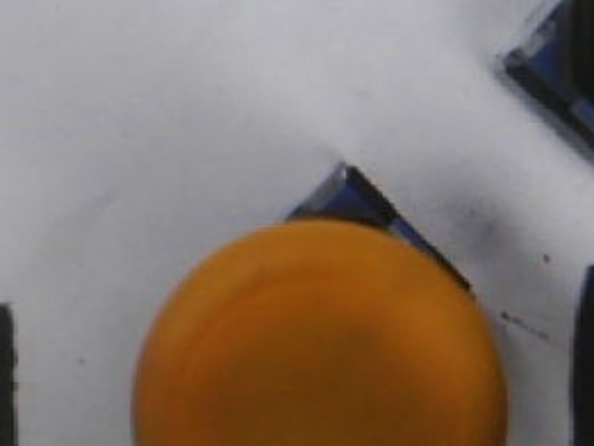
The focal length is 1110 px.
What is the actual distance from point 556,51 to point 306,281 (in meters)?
0.07

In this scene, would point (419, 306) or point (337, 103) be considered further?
point (337, 103)

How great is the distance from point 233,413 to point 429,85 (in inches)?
3.38

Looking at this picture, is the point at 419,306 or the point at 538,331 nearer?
the point at 419,306

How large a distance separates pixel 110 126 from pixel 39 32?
2.0 cm

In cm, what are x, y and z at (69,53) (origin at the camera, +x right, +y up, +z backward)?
(-3.8, 2.8, -18.5)

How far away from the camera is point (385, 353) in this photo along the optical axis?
0.11m

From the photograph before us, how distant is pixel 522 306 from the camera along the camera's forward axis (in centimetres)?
18.6

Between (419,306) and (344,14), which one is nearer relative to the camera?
(419,306)

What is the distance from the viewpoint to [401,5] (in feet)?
0.60

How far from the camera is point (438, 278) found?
11.5cm

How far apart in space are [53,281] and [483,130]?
7.6 centimetres

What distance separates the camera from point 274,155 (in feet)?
0.61

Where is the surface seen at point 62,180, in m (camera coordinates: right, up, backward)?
(-0.039, 0.007, -0.187)

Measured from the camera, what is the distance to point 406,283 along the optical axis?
112 mm

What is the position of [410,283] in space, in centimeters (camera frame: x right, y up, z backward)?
(1.1, -0.6, -11.3)

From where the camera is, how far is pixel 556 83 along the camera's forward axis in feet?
0.53

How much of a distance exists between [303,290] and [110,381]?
0.09 metres

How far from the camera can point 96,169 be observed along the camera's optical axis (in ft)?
0.61

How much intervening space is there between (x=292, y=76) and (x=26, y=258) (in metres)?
0.05

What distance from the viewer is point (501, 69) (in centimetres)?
18.3
